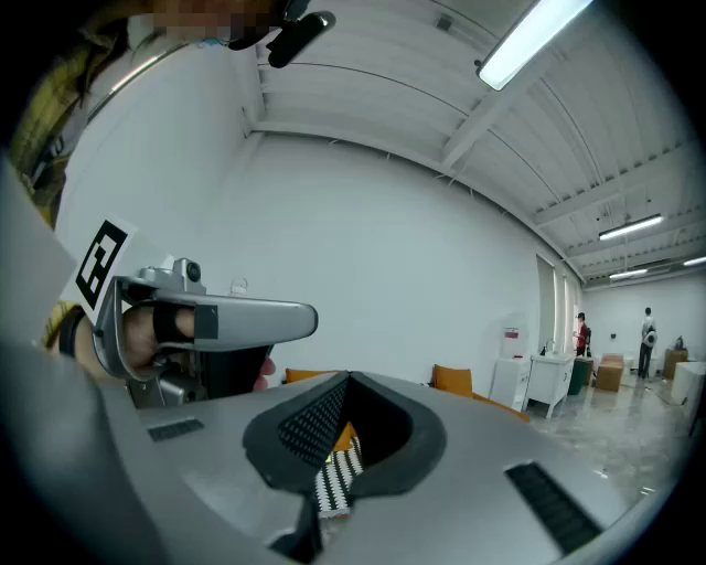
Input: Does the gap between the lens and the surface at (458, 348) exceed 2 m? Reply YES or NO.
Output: NO.
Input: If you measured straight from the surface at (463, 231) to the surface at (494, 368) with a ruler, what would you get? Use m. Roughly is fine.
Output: 1.4
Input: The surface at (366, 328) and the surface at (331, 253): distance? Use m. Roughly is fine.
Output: 0.6
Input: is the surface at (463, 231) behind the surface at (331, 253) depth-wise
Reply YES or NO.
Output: YES.
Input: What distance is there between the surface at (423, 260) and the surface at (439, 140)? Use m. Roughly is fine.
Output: 1.2
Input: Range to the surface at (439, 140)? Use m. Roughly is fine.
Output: 1.2
